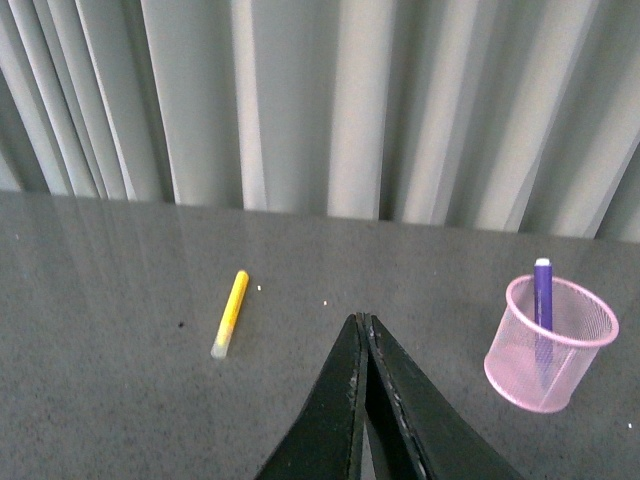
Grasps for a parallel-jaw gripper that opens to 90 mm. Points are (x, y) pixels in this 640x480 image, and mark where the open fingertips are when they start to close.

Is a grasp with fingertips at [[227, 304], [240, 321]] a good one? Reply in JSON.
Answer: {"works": false, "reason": "finger_hits_object"}

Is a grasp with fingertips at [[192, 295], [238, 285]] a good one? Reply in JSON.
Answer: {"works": false, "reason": "finger_hits_object"}

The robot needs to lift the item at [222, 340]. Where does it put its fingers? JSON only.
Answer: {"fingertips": [[218, 312], [248, 314]]}

